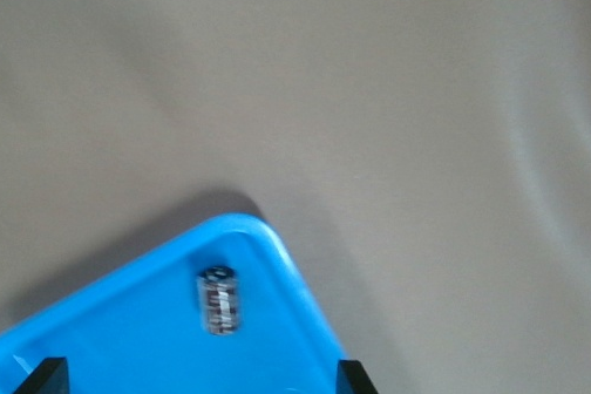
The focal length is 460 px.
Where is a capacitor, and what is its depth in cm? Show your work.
Position in the image: (219, 299)
Endpoints: (215, 267), (225, 334)
Size in the image = sqrt((225 - 215)^2 + (334 - 267)^2) = 68 px
Real size: about 5.2 cm
Distance = focal length * real size / size in the image = 460 * 5.2 / 68 = 35.2 cm
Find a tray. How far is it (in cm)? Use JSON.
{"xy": [99, 382], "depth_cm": 38.7}
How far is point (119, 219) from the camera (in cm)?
34.7
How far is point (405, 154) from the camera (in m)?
0.348
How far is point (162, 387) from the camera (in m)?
0.395
